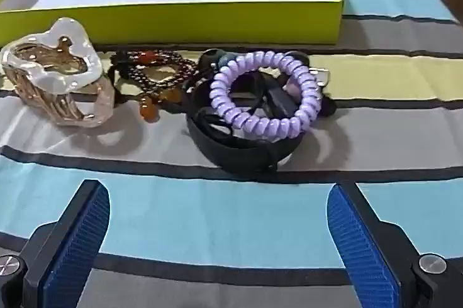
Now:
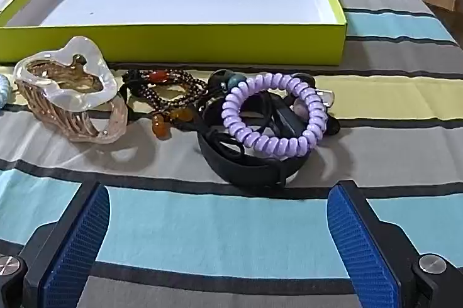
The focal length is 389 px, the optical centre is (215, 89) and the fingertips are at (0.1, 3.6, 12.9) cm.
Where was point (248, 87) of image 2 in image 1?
[238, 66]
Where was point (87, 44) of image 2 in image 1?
[73, 25]
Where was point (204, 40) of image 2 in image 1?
[196, 19]
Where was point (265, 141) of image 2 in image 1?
[255, 122]
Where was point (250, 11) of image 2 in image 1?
out of view
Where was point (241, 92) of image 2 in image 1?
[231, 71]
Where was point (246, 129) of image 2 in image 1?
[235, 110]
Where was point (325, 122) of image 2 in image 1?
[319, 102]
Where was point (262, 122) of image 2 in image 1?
[253, 103]
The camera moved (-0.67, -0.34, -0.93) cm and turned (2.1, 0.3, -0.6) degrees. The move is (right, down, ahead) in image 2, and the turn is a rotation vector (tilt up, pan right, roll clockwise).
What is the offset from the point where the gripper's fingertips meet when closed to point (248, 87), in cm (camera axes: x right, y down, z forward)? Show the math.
Same point in image 1: (238, 66)
Lens distortion: small
With the camera's turn undone = (238, 66) rotated by (-2.1, -0.3, 0.6) degrees = (236, 81)
Shift in x = 236 - 248 = -12 px
Pixels from centre = 236 - 215 = 21 px
Depth = (focal length × move right - pixels from centre × move ahead) / shift = (389 × (-0.67) - 21 × (-0.93)) / (-12) = (-260.63 - (-19.53)) / (-12) = -241.1 / (-12) = 20.1 cm
Right of the camera = (x - centre x) × depth / focal length = (248 - 215) × 20.1 / 389 = 1.7 cm
Down from the camera = (y - centre y) × depth / focal length = (87 - 89) × 20.1 / 389 = -0.1 cm
From the fingertips = (right, down, depth) - fingertips = (1.7, -0.1, 20.1) - (0.1, 3.6, 12.9) = (1.6, -3.7, 7.2) cm
If I closed now, would that point be between the fingertips? no
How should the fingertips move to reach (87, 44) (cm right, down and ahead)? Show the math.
Same point in image 1: (73, 25)
Lens distortion: too large to triangulate
Depth ≈ 22.5 cm
Right of the camera ≈ -7.8 cm
Down from the camera ≈ -2.7 cm
From the fingertips = (right, down, depth) - fingertips = (-7.8, -2.7, 22.5) - (0.1, 3.6, 12.9) = (-7.9, -6.3, 9.6) cm
If I closed now, would that point be between the fingertips? no
